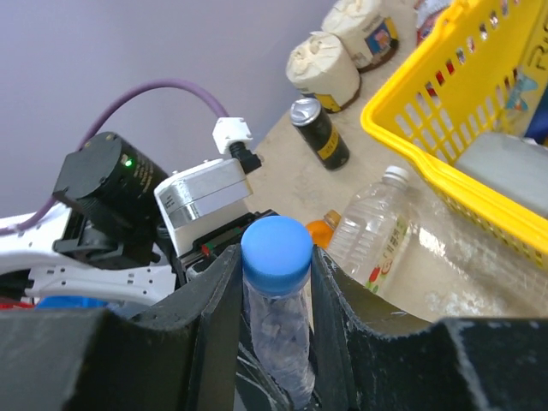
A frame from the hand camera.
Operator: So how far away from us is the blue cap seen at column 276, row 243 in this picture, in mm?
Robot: 139
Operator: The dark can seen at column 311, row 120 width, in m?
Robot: 0.053
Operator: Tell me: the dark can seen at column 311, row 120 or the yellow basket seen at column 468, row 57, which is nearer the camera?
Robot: yellow basket
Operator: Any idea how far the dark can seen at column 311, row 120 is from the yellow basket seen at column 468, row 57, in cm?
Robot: 22.9
